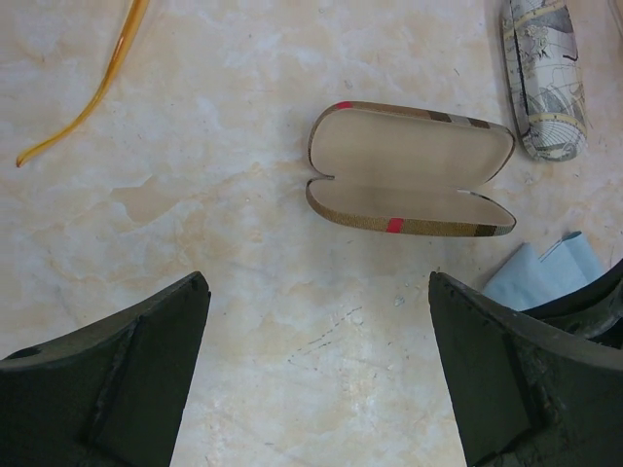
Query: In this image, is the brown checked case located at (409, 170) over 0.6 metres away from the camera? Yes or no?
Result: no
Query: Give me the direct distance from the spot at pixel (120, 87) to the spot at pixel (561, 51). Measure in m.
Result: approx. 0.350 metres
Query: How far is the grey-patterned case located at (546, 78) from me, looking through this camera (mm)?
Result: approx. 313 millimetres
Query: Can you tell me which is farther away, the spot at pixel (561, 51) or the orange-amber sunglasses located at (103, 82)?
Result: the spot at pixel (561, 51)
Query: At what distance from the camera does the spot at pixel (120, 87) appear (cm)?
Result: approx. 25.6 centimetres
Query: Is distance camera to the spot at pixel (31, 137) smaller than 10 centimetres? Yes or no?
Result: no
